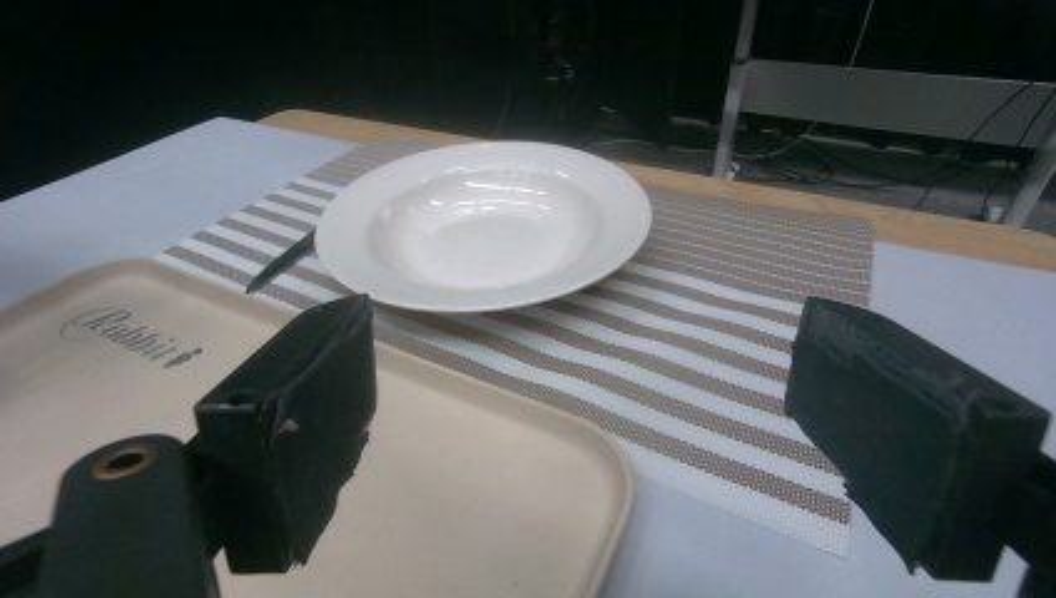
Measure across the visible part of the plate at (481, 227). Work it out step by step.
Actual size ≈ 20.6 cm
Edges: (320, 226), (648, 226)
Apparent size = 648 − 320 = 328 px
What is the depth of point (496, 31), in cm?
148.8
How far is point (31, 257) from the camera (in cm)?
39.9
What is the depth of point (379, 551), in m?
0.209
